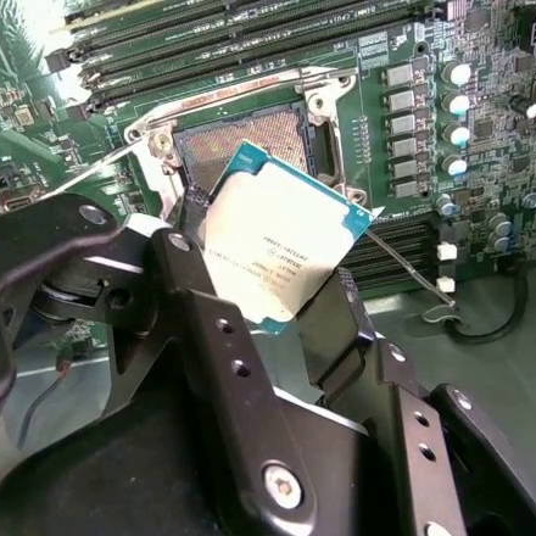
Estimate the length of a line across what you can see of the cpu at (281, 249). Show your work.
Physical span: about 4.3 cm
Endpoints: (210, 206), (328, 277)
Span in the image = sqrt((328 - 210)^2 + (277 - 206)^2) = 138 px
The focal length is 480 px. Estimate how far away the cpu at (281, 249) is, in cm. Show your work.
Distance from the camera = focal length * physical span / span in the image = 480 * 4.3 / 138 = 15.0 cm
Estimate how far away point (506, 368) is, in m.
0.21
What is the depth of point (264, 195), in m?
0.14
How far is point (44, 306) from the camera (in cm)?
10.1
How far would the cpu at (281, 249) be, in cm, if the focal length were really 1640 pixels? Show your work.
Distance from the camera = focal length * physical span / span in the image = 1640 * 4.3 / 138 = 51.1 cm
